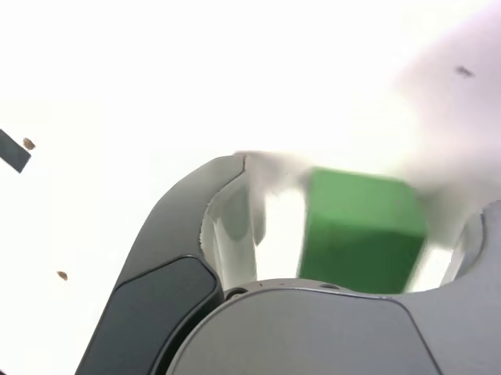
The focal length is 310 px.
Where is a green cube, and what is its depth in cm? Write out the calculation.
Pixel: (361, 230)
Opposite edges: (305, 225), (424, 241)
Apparent size = √((424 - 305)² + (241 - 225)²) = 120 px
True size ≈ 4.0 cm
Depth = focal length × true size / apparent size = 310 × 4.0 / 120 = 10.3 cm
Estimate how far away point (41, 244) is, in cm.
21.3
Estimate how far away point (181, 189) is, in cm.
9.7
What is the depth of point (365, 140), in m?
0.127
